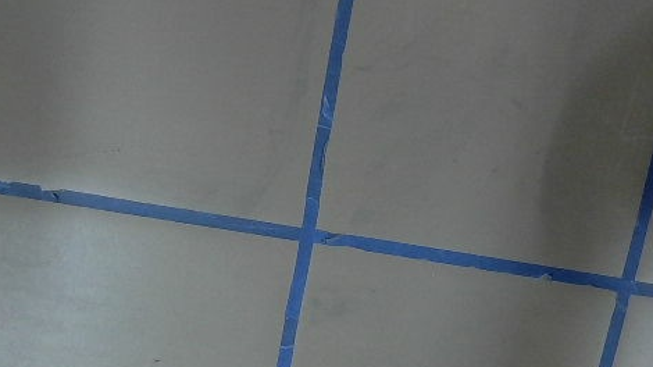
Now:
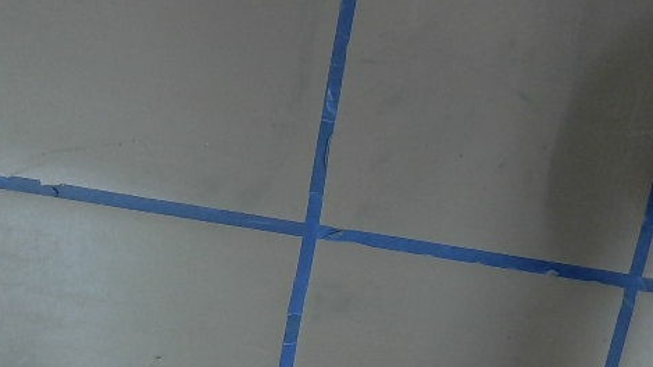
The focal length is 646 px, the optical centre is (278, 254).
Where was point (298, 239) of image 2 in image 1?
[294, 244]
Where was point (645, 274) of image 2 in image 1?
[637, 278]
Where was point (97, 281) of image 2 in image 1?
[97, 285]
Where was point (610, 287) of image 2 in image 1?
[603, 290]
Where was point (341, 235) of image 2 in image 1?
[337, 240]
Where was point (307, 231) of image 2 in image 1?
[304, 235]
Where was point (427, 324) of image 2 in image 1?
[422, 328]
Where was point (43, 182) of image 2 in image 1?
[44, 188]
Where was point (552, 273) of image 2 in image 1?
[546, 277]
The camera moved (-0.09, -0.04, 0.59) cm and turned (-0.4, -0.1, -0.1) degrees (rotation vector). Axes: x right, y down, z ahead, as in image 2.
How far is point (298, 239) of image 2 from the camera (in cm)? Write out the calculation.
Match in image 1: (294, 244)
Lens distortion: small
Corrected for the turn = (294, 244) rotated by (0.4, 0.1, 0.1) degrees = (295, 240)
Shift in x = 295 - 298 = -3 px, too small to triangulate
Estimated depth ~ 45.5 cm
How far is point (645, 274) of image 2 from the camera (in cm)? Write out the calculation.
Match in image 1: (637, 278)
Lens distortion: small
Corrected for the turn = (637, 278) rotated by (0.4, 0.1, 0.1) degrees = (638, 274)
Shift in x = 638 - 645 = -7 px, too small to triangulate
Estimated depth ~ 46.4 cm
